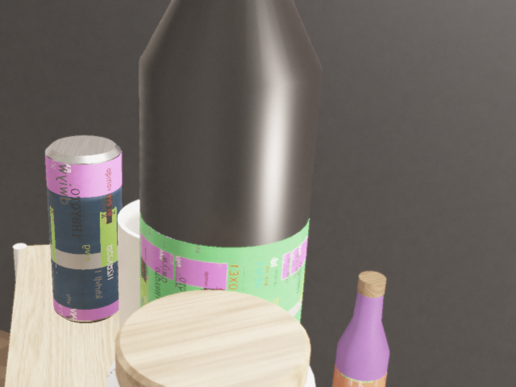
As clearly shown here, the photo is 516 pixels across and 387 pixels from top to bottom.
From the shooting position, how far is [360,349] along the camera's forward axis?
2.745ft

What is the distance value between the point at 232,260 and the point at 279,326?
2.10 inches

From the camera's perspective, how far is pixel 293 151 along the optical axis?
0.35 m

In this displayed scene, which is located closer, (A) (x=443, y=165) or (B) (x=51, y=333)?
(B) (x=51, y=333)

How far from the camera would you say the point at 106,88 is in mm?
1215

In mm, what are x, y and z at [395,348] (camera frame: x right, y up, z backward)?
(212, -239, -1158)

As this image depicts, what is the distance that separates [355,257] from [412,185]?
149 millimetres

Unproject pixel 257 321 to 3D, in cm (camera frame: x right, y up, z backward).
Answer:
(0.0, -5.3, -31.3)

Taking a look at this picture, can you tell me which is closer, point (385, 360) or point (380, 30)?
point (385, 360)

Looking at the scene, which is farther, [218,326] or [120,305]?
[120,305]

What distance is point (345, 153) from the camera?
1084mm

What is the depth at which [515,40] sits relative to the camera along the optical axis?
942 millimetres

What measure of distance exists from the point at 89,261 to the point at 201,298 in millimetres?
236

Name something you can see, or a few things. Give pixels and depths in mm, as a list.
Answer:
- bottle [364, 339]: 836 mm

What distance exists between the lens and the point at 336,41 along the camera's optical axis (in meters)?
1.03

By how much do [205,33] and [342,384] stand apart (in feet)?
2.03

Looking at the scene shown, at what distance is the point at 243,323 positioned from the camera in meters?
0.31

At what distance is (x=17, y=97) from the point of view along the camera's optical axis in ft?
4.26
